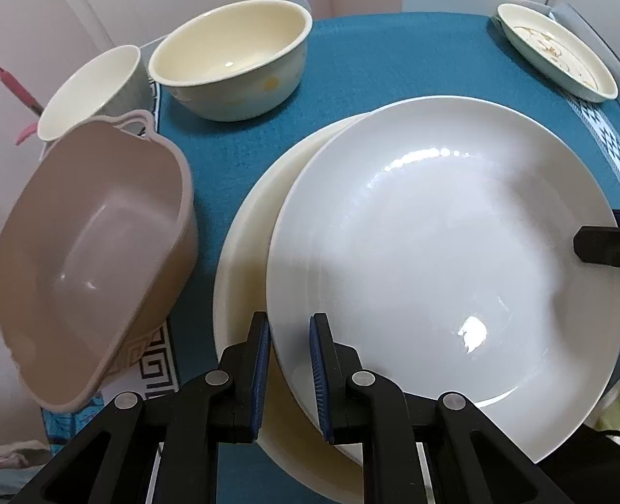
From the camera, how far is the point at (459,242)?
=> 137 millimetres.
From the camera, how far is the point at (383,305)?
=> 134 millimetres.
From the camera, how far is the point at (476,177)?
=> 143 millimetres.
From the camera, how far is the point at (273,478)?
=> 130 millimetres.
From the camera, how far is the point at (349,192)?
=> 135 millimetres.
From the camera, how far is the point at (486,401)?
=> 115 millimetres.
What depth would a depth sensor at the camera report for the point at (277,89)?
=> 196 millimetres.
What is the Euclidean distance between the point at (277,89) and the point at (459,242)?
=> 161 millimetres.
